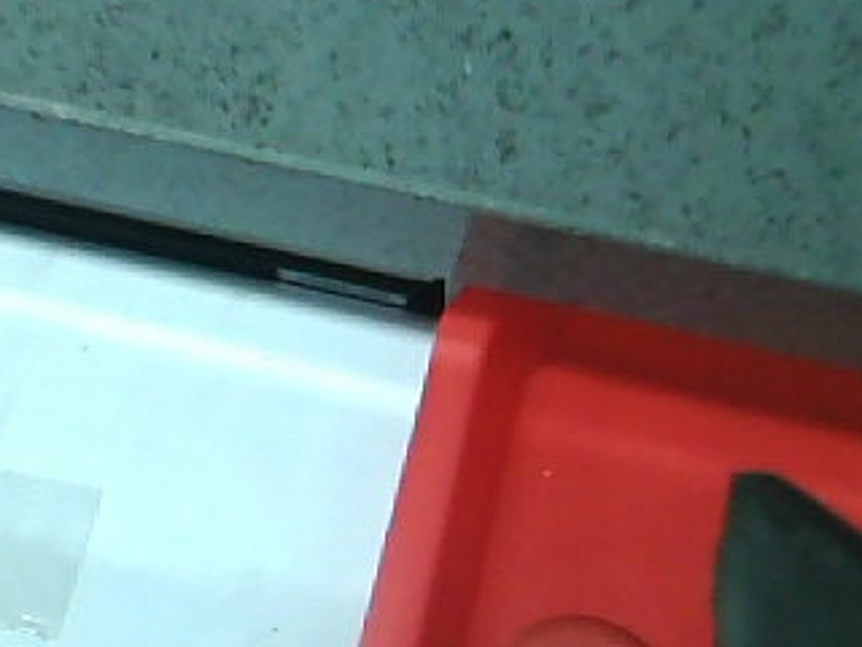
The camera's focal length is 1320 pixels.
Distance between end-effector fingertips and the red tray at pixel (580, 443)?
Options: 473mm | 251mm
251mm

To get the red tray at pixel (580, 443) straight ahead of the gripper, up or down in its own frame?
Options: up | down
down

